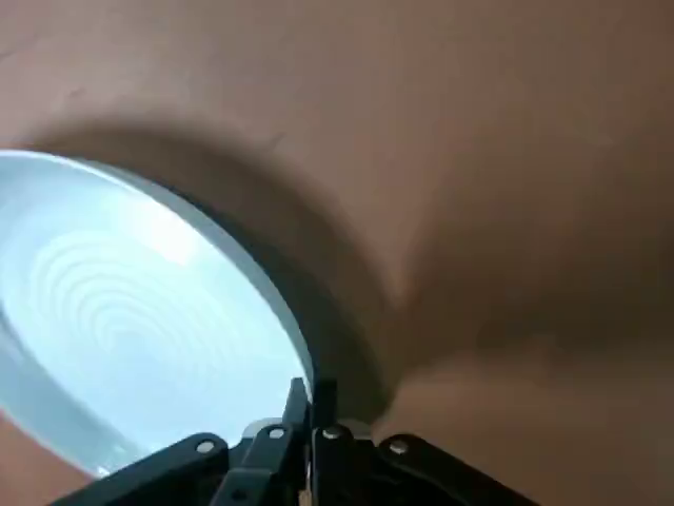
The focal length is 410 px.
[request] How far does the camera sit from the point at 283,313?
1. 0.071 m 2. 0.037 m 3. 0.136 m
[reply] 3
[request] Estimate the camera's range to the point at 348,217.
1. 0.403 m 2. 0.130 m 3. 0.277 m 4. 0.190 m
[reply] 2
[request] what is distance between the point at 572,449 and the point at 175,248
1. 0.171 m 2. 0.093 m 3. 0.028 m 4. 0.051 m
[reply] 1
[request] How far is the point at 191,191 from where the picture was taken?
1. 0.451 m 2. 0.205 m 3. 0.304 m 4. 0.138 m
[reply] 4
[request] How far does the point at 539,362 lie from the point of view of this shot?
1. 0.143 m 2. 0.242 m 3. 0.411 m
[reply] 1
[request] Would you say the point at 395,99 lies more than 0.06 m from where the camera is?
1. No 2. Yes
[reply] 2
